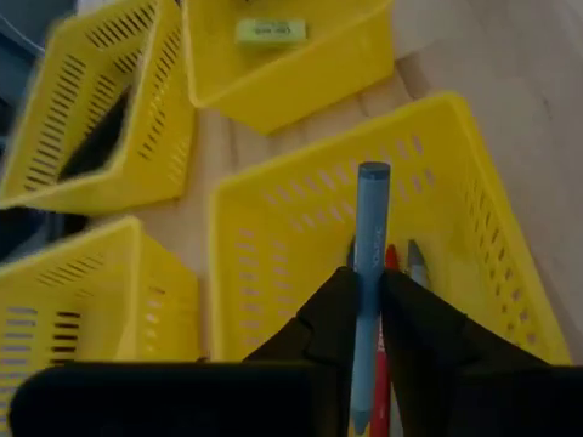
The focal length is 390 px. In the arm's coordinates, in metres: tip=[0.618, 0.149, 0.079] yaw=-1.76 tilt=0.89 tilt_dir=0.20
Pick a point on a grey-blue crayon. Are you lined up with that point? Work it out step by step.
Grey-blue crayon: at (371, 248)
Going straight down, the gripper lands at: (437, 335)
Error right in the picture ≈ 0.004 m
Error up in the picture ≈ 0.008 m
Picture right, in the arm's axes = (cos(yaw), sin(yaw)) = (cos(-1.76), sin(-1.76)) = (-0.188, -0.982)
Picture up, in the arm's axes = (-sin(yaw), cos(yaw)) = (0.982, -0.188)
Move = error right · picture right + error up · picture up = 0.004 · (-0.188, -0.982) + 0.008 · (0.982, -0.188) = (0.007, -0.005) m
Goal = tip + move = (0.618, 0.149) + (0.007, -0.005) = (0.625, 0.144) m
Length of the move = √(0.007² + (-0.005)²) = 0.009 m
Lined up (within 0.02 m)? 0.009 < 0.02, so yes
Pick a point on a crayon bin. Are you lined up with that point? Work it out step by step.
Crayon bin: at (501, 262)
Going straight down, the gripper lands at: (437, 335)
Error right in the picture ≈ 0.032 m
Error up in the picture ≈ 0.016 m
Picture right, in the arm's axes = (cos(yaw), sin(yaw)) = (cos(-1.76), sin(-1.76)) = (-0.188, -0.982)
Picture up, in the arm's axes = (-sin(yaw), cos(yaw)) = (0.982, -0.188)
Move = error right · picture right + error up · picture up = 0.032 · (-0.188, -0.982) + 0.016 · (0.982, -0.188) = (0.010, -0.034) m
Goal = tip + move = (0.618, 0.149) + (0.010, -0.034) = (0.628, 0.115) m
Length of the move = √(0.010² + (-0.034)²) = 0.035 m
Lined up (within 0.02 m)? 0.035 ≥ 0.02, so no
